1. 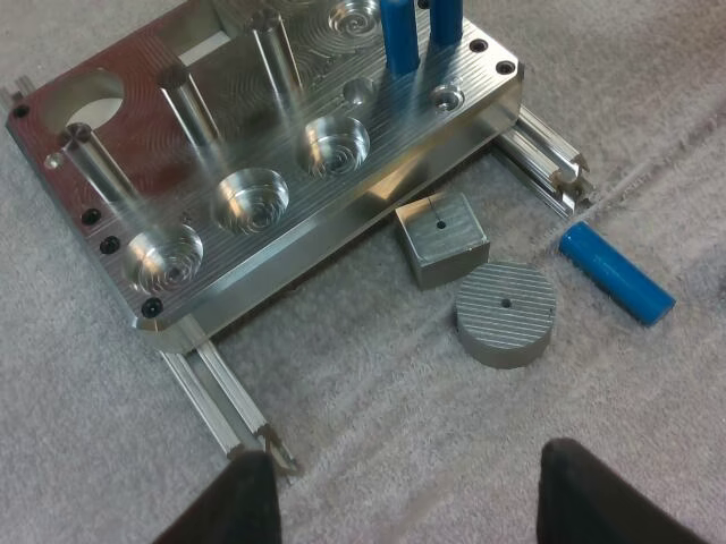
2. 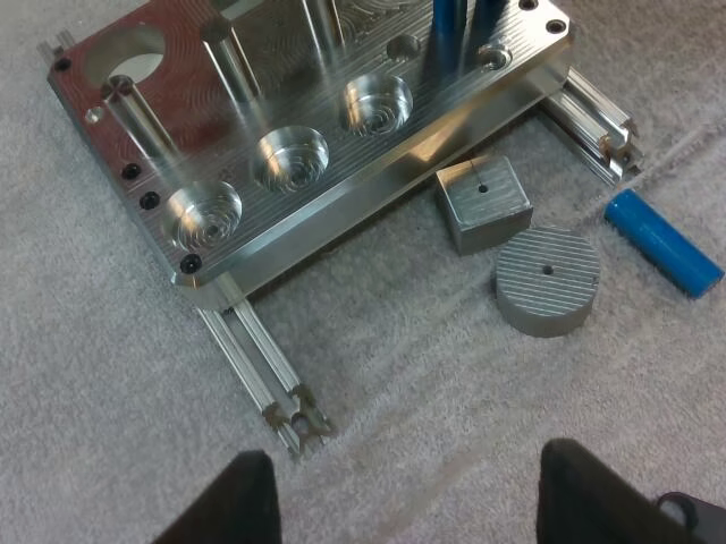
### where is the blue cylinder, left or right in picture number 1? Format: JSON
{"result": "right"}

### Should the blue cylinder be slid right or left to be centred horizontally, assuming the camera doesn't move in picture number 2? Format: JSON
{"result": "left"}

